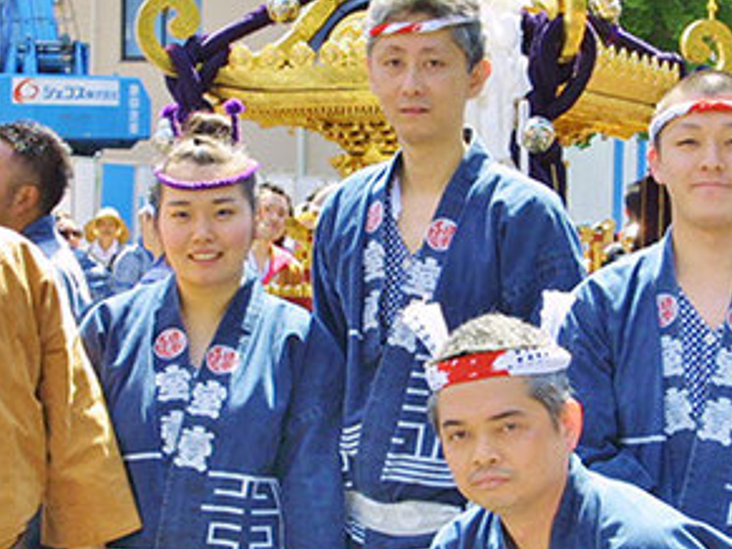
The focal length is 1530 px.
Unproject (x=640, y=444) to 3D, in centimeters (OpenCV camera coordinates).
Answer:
(47, 29, 258)

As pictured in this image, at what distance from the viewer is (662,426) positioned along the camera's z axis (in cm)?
256

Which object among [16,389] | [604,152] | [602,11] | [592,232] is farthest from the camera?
[604,152]

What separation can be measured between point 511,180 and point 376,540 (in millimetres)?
740

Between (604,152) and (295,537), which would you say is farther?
(604,152)

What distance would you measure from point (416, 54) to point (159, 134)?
2.12 metres

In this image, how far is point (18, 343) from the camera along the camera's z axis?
8.83 ft

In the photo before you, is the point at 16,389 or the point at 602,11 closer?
the point at 16,389

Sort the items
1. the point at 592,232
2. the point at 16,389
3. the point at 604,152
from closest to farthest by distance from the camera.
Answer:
1. the point at 16,389
2. the point at 592,232
3. the point at 604,152

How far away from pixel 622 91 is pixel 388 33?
2.94 meters

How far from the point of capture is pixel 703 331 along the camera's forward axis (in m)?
2.59

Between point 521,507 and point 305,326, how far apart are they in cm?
87

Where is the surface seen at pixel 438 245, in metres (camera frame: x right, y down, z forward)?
(0.14, -0.06, 2.93)

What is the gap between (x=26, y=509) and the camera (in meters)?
2.66

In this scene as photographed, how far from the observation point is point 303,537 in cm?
281

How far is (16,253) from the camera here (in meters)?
2.78

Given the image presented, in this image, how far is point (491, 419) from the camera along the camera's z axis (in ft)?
7.11

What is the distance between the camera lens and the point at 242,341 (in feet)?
9.45

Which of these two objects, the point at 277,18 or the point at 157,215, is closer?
the point at 157,215

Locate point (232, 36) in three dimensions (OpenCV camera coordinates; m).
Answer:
(-0.51, -0.92, 5.95)

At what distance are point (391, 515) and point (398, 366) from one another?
279mm

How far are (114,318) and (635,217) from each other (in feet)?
14.3

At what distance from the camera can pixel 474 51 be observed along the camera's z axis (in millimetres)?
2986
